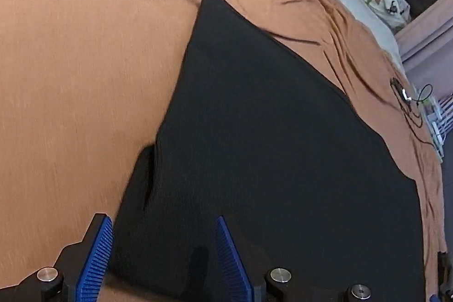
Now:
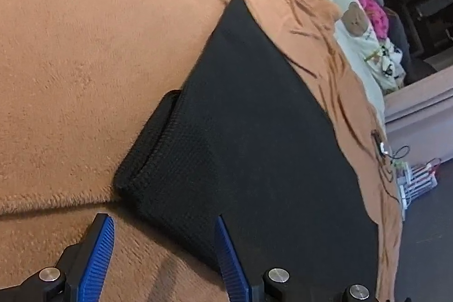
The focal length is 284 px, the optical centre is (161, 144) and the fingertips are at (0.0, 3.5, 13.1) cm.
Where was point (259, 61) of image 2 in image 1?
[247, 59]
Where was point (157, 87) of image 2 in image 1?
[134, 142]
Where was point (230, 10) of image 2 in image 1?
[203, 11]
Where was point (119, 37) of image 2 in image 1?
[82, 97]
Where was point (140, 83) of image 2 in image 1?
[113, 145]
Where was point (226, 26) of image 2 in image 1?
[202, 32]
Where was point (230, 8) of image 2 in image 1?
[203, 8]
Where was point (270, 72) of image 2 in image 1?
[262, 62]
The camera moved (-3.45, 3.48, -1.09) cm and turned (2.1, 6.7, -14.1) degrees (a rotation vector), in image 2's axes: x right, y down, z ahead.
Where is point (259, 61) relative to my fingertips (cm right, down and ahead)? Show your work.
Same point in image 1: (247, 59)
Lens distortion: large, but it mostly cancels out here
Corrected for the turn = (247, 59) rotated by (-2.1, -6.7, 14.1) degrees = (227, 91)
Shift in x = 227 - 259 = -32 px
Pixels from centre = 227 - 161 = 66 px
Depth = (focal length * move right - pixels from centre * move ahead) / shift = (284 * (-3.45) - 66 * (-1.09)) / (-32) = (-979.8 - (-71.94)) / (-32) = -907.86 / (-32) = 28.4 cm
Right of the camera: about 10.6 cm
Down from the camera: about -9.0 cm
From the fingertips = (right, down, depth) - fingertips = (10.6, -9.0, 28.4) - (0.0, 3.5, 13.1) = (10.6, -12.5, 15.3) cm
Between the fingers? no
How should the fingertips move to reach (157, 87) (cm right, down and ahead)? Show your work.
Same point in image 1: (134, 142)
Lens distortion: small
Corrected for the turn = (134, 142) rotated by (-2.1, -6.7, 14.1) degrees = (100, 142)
Shift in x = 100 - 157 = -57 px
Pixels from centre = 100 - 161 = -61 px
Depth = (focal length * move right - pixels from centre * move ahead) / shift = (284 * (-3.45) - (-61) * (-1.09)) / (-57) = (-979.8 - 66.49) / (-57) = -1046.29 / (-57) = 18.4 cm
Right of the camera = (x - centre x) * depth / focal length = (157 - 161) * 18.4 / 284 = -0.3 cm
Down from the camera = (y - centre y) * depth / focal length = (87 - 144) * 18.4 / 284 = -3.7 cm
From the fingertips = (right, down, depth) - fingertips = (-0.3, -3.7, 18.4) - (0.0, 3.5, 13.1) = (-0.3, -7.2, 5.3) cm
Between the fingers? no
